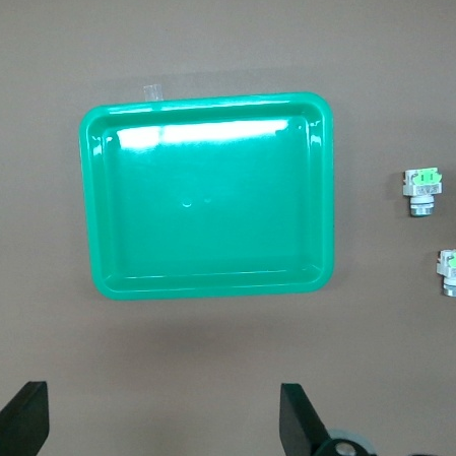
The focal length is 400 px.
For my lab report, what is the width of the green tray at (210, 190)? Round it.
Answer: 0.33 m
